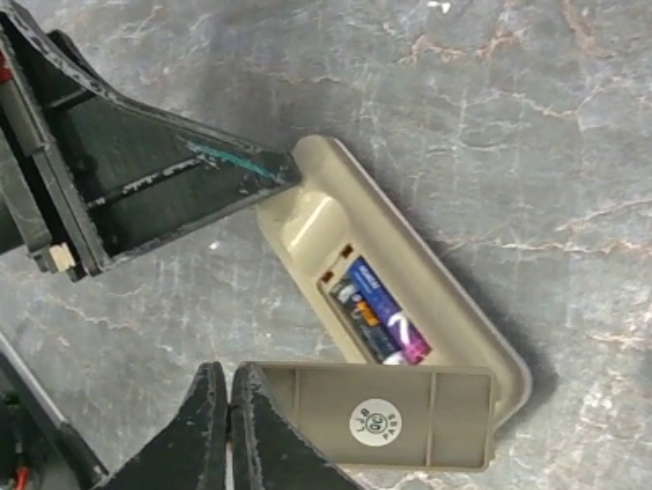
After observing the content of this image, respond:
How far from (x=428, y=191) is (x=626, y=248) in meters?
0.071

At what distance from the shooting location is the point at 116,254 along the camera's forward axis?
0.252 m

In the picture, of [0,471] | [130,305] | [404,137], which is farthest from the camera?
[0,471]

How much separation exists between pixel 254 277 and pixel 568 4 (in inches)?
6.51

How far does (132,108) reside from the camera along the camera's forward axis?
25.2 cm

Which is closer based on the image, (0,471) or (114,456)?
(114,456)

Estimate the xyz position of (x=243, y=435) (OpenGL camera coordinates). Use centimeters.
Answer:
(-1.2, -2.8, -10.1)

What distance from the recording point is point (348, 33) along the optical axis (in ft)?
0.960

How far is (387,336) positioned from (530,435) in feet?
0.180

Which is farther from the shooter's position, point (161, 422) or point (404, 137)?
point (161, 422)

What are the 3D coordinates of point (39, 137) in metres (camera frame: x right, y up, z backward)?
(-0.104, 0.039, -0.247)

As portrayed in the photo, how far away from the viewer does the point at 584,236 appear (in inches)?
8.77

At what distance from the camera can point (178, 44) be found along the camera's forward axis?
0.375 m

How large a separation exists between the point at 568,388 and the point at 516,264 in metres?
0.042

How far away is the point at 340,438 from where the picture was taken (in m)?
0.150

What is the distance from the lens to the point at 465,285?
24.8 cm

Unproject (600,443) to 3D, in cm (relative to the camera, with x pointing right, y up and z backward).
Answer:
(8.0, -5.9, -21.4)

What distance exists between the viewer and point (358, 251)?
9.97 inches

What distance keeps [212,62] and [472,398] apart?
25.2 cm

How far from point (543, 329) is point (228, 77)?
0.196 metres

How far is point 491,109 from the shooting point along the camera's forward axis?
247 mm

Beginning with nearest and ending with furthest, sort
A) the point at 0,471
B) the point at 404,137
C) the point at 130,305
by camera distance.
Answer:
the point at 404,137 < the point at 130,305 < the point at 0,471

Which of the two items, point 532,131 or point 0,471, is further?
point 0,471
